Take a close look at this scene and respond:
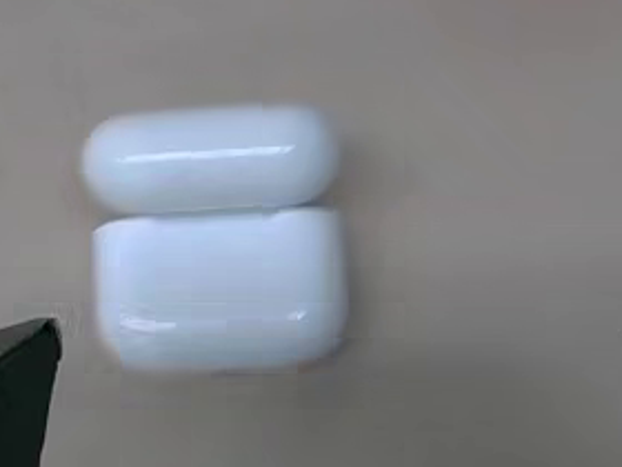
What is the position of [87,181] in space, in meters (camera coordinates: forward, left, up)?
(0.174, 0.045, 0.010)

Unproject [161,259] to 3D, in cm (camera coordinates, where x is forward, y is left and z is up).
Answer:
(17.3, 3.0, -0.5)

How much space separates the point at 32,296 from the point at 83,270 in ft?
0.040

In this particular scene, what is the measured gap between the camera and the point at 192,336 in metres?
0.168

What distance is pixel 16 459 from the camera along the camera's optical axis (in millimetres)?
80

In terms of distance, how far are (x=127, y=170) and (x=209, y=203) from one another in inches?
0.69

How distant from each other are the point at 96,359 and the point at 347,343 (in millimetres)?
52

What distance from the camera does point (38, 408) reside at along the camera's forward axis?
9.0 centimetres

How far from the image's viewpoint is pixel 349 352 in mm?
181

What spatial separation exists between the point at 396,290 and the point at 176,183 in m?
0.052

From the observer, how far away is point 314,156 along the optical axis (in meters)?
0.174

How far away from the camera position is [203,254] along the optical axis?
17.4 centimetres

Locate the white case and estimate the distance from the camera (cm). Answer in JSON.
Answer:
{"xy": [212, 252], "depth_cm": 17.5}

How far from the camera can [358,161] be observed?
19.9cm

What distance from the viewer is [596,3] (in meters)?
0.215
